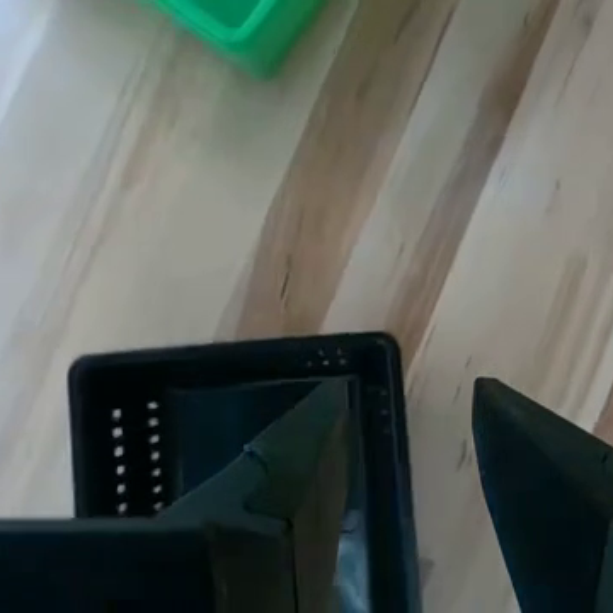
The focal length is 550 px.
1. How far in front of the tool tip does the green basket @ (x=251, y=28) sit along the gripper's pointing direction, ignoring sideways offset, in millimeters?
Approx. 127mm.
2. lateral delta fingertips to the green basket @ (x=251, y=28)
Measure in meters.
0.053m to the left.
